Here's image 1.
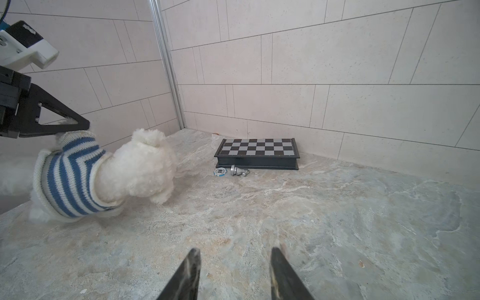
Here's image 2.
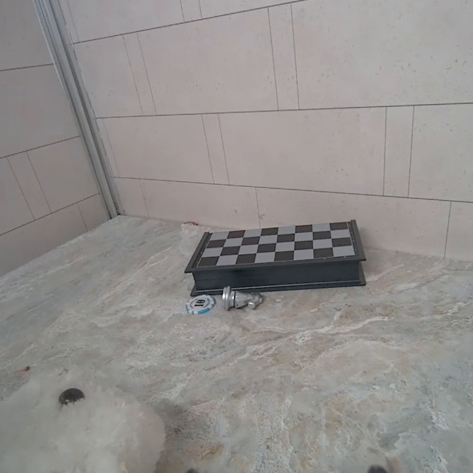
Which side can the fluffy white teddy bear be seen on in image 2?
left
